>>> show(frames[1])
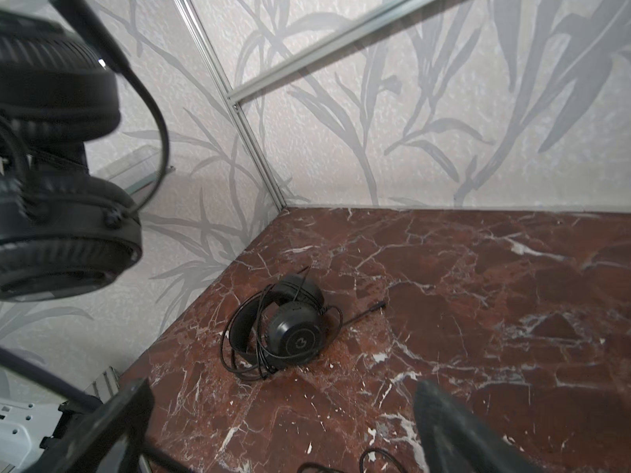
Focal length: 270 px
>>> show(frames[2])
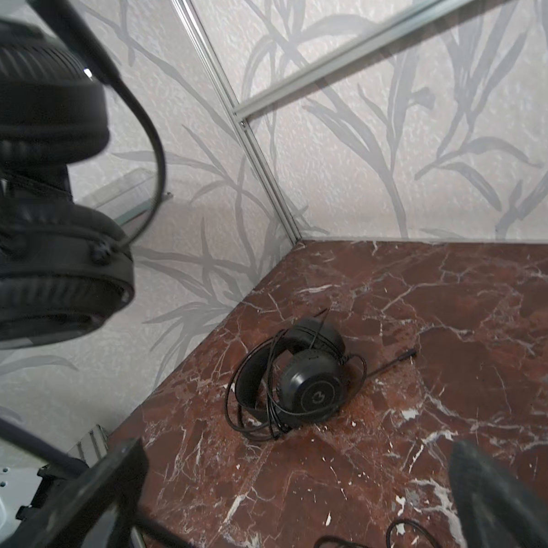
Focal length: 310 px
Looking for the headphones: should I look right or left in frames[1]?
left
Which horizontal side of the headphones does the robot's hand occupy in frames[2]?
right
